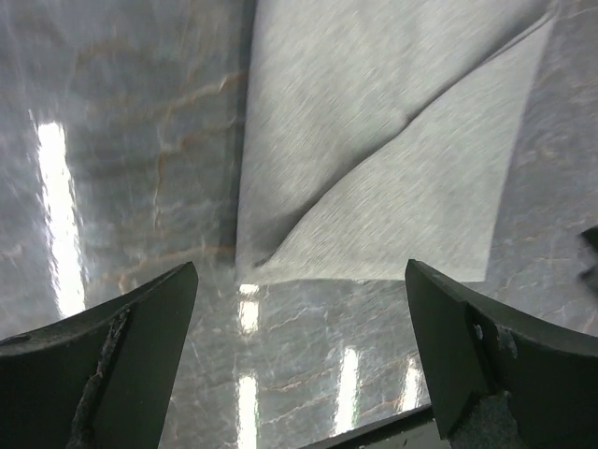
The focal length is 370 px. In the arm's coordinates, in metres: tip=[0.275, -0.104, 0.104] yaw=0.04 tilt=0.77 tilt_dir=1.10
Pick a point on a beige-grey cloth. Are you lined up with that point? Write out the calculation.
Beige-grey cloth: pixel (387, 103)
Going straight down, the gripper lands at: (245, 230)
Gap right in the picture ~ 0.103 m
Gap up in the picture ~ 0.076 m
Picture right, in the arm's axes = (cos(yaw), sin(yaw)) = (cos(0.04), sin(0.04)) = (0.999, 0.040)
Picture up, in the arm's axes = (-sin(yaw), cos(yaw)) = (-0.040, 0.999)
Move = gap right * picture right + gap up * picture up = 0.103 * (0.999, 0.040) + 0.076 * (-0.040, 0.999) = (0.100, 0.080) m
Goal = tip + move = (0.275, -0.104) + (0.100, 0.080) = (0.375, -0.024) m
Length of the move = sqrt(0.100**2 + 0.080**2) = 0.128 m
Lined up (within 0.02 m)? 0.128 >= 0.02, so no
